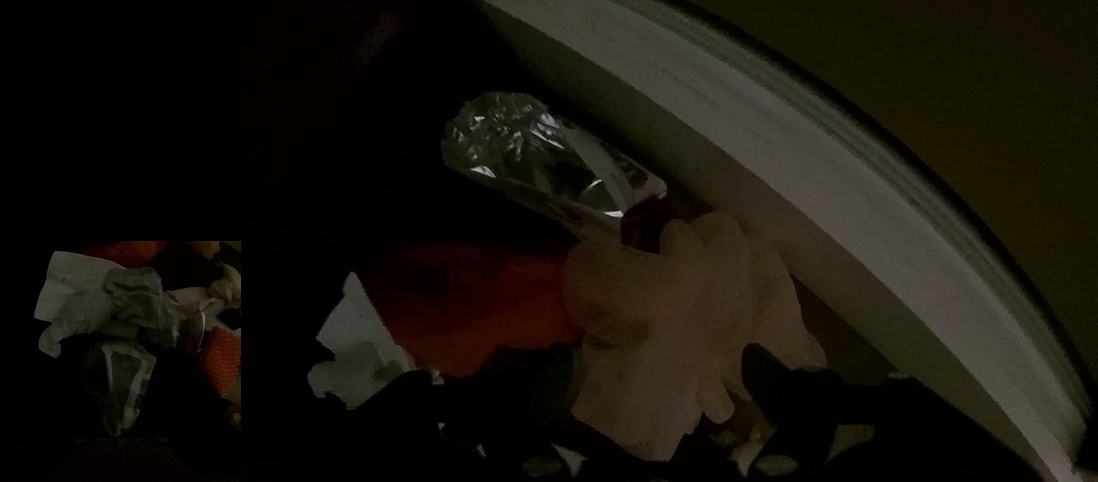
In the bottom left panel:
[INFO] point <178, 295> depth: 17.3 cm
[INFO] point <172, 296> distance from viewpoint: 17.3 cm
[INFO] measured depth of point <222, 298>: 16.0 cm
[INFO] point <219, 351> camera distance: 16.9 cm
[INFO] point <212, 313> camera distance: 17.5 cm
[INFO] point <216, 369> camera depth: 17.1 cm
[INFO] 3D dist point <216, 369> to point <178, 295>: 12.3 cm
